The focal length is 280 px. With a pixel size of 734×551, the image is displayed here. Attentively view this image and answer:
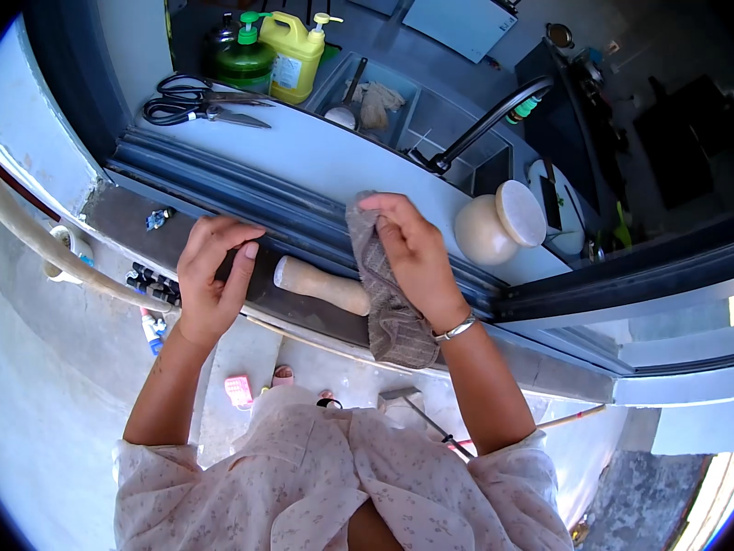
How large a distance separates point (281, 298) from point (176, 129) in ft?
0.93

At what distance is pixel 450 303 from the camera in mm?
269

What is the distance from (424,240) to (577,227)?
38.58 inches

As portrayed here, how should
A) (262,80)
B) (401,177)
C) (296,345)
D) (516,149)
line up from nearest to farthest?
(401,177)
(262,80)
(516,149)
(296,345)

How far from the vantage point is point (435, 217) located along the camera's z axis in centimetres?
39.4

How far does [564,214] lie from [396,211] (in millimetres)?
917

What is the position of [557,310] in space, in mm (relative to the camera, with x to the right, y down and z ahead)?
(220, 42, 273)

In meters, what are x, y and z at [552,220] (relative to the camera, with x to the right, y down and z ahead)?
(0.631, -0.184, 0.804)

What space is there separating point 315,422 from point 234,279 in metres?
0.20

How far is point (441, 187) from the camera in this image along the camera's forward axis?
16.41 inches

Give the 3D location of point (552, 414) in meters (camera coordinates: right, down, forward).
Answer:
(1.761, 1.335, 2.028)

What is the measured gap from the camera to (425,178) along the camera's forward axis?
1.327 ft

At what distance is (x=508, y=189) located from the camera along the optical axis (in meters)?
0.32

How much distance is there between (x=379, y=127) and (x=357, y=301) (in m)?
0.60

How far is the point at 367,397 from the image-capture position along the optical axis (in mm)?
1372

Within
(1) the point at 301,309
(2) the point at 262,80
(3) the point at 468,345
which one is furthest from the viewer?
(2) the point at 262,80

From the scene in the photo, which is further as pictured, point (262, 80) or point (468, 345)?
point (262, 80)

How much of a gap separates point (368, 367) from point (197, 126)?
1.31 metres

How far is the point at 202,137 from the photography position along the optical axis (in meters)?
0.30

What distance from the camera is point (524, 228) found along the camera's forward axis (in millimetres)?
305

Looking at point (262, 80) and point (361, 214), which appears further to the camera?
point (262, 80)

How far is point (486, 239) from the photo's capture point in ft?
1.17
